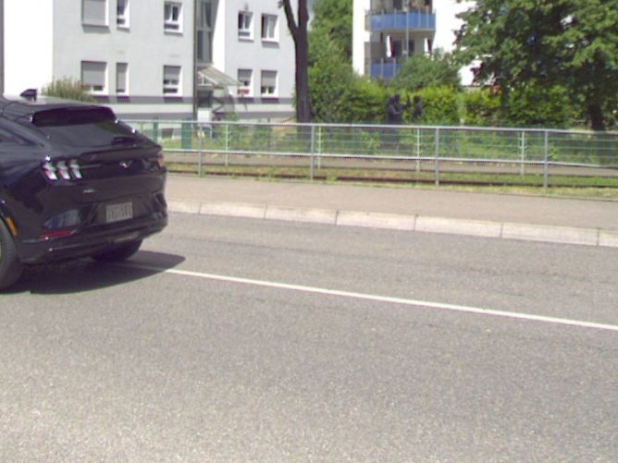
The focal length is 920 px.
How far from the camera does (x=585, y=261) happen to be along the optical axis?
30.1 feet

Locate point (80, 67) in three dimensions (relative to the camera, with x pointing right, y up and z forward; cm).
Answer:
(-877, 604, 3428)

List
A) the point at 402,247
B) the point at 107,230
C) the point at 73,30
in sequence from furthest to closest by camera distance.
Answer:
the point at 73,30, the point at 402,247, the point at 107,230

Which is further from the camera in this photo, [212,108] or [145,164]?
[212,108]

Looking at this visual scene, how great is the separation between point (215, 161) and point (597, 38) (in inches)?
772

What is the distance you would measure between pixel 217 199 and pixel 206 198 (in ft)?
0.31

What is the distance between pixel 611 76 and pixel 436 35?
27.4 metres

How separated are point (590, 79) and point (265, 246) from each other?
18.1 meters

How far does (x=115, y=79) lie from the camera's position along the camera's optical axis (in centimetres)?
3596

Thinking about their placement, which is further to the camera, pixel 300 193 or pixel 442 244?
pixel 300 193

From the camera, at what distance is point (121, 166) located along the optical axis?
21.6 ft

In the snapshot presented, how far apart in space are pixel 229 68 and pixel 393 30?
12811 mm

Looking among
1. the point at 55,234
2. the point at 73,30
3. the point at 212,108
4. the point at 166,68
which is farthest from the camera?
the point at 212,108

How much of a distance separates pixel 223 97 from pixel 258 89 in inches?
105

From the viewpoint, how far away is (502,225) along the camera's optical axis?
10574 millimetres

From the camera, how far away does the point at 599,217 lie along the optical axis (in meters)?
11.1

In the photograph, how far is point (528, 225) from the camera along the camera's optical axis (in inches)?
419

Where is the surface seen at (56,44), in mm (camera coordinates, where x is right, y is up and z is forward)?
(-9412, 6717, 33190)

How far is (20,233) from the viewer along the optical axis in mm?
7029

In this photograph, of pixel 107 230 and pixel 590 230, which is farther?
pixel 590 230

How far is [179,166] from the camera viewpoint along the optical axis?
688cm

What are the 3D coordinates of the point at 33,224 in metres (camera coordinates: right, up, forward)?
(-2.10, 0.04, 6.91)

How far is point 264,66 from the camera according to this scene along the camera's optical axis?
146 ft
